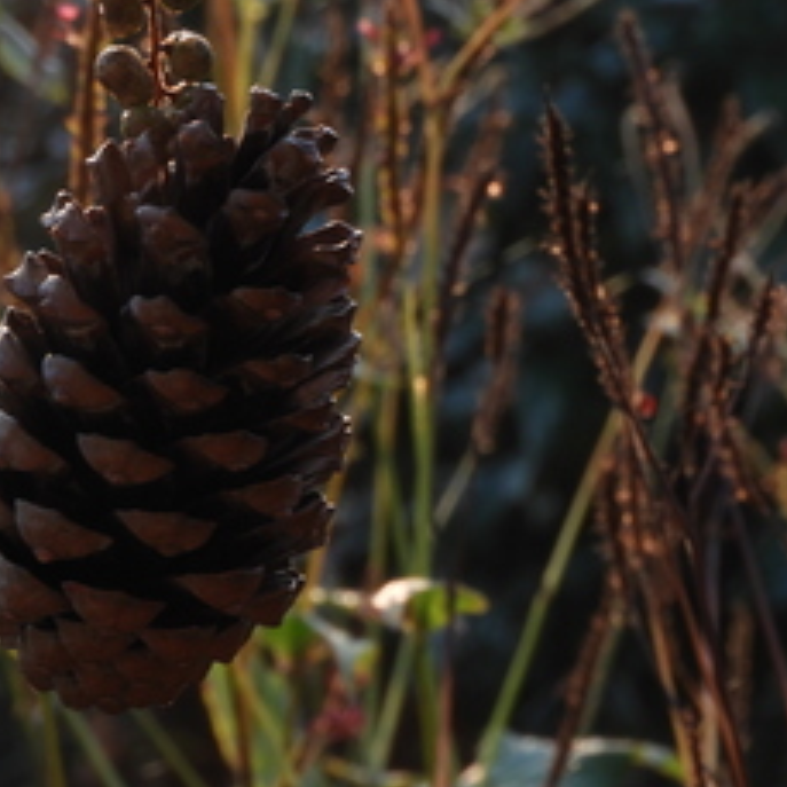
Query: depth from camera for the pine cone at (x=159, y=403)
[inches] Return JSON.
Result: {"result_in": 30.4}
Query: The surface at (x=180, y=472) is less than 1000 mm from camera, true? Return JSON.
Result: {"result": true}
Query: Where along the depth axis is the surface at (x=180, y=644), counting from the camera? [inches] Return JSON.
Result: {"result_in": 30.7}
